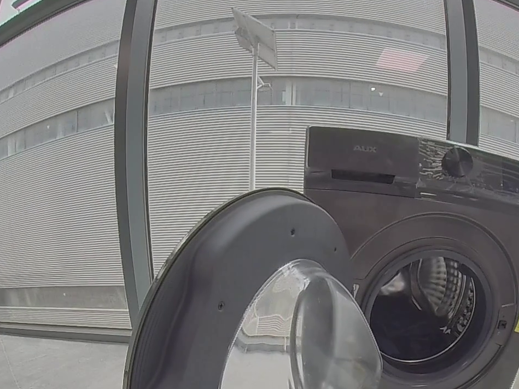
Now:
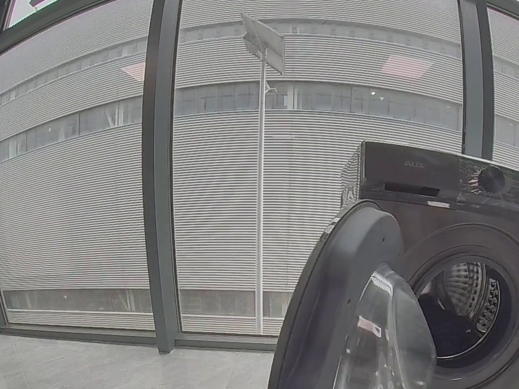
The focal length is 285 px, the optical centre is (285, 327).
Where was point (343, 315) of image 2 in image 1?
[207, 320]
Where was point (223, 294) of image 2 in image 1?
hidden
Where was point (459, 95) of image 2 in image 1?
[444, 86]
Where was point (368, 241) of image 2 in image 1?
[253, 233]
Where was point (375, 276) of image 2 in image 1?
[283, 273]
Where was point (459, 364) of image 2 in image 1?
[430, 368]
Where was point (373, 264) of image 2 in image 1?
[275, 260]
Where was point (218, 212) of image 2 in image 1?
[194, 209]
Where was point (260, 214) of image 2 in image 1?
hidden
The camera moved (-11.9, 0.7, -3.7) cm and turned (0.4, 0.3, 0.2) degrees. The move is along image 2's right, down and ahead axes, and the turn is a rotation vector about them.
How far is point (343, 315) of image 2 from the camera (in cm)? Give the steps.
In image 1: (207, 320)
Lens distortion: small
Corrected for the turn = (207, 320) rotated by (-0.4, -0.3, -0.2) degrees = (205, 322)
Shift in x = 205 - 343 = -138 px
Pixels from centre = 205 - 285 = -80 px
Depth = (focal length * move right - pixels from centre * move ahead) / shift = (285 * (-11.9) - (-80) * (-3.7)) / (-138) = (-3391.5 - 296) / (-138) = -3687.5 / (-138) = 26.7 cm
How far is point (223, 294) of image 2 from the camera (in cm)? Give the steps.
In image 1: hidden, so can't triangulate
Estimated depth ≈ 144.8 cm
